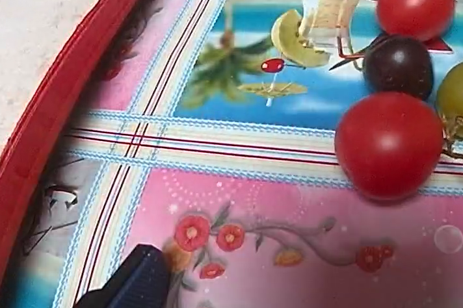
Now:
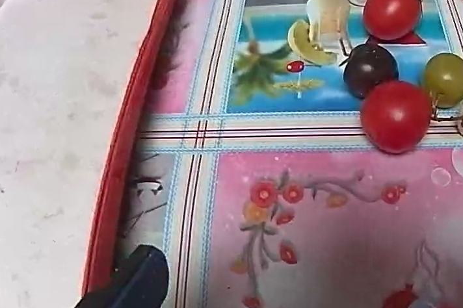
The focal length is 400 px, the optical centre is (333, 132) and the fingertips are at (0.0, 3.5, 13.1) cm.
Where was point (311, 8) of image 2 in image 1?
out of view
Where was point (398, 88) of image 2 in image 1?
[396, 104]
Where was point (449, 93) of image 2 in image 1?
out of view
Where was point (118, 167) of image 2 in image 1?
[21, 165]
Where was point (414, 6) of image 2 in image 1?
out of view
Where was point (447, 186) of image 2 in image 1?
[457, 254]
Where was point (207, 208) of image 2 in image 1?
[119, 239]
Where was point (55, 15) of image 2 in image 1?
out of view
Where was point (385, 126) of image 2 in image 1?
[369, 157]
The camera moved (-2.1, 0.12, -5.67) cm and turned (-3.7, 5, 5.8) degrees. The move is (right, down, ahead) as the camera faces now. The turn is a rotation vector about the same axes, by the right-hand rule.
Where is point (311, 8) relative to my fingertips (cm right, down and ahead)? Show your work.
Same point in image 1: out of view, so can't triangulate
Depth by eye ≈ 23.4 cm
Right of the camera ≈ -1.3 cm
Down from the camera ≈ -7.5 cm
Offset = (right, down, depth) - fingertips = (-1.3, -7.5, 23.4) - (0.0, 3.5, 13.1) = (-1.3, -11.0, 10.3) cm
Would the fingertips close on that exact spot? no
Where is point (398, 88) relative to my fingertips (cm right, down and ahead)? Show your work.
Same point in image 1: (396, 104)
Lens distortion: small
Without the rotation = (396, 104) rotated by (3.7, -5, -5.8) degrees = (357, 74)
Disparity in x = 357 - 398 = -41 px
Pixels from centre = 357 - 333 = 24 px
Depth = (focal length · move right - pixels from centre · move ahead) / disparity = (400 · (-2.1) - 24 · (-5.67)) / (-41) = (-840 - (-136.08)) / (-41) = -703.92 / (-41) = 17.2 cm
Right of the camera = (x - centre x) · depth / focal length = (398 - 333) · 17.2 / 400 = 2.8 cm
Down from the camera = (y - centre y) · depth / focal length = (88 - 132) · 17.2 / 400 = -1.9 cm
Offset = (right, down, depth) - fingertips = (2.8, -1.9, 17.2) - (0.0, 3.5, 13.1) = (2.8, -5.4, 4.1) cm
Would the fingertips close on that exact spot? no
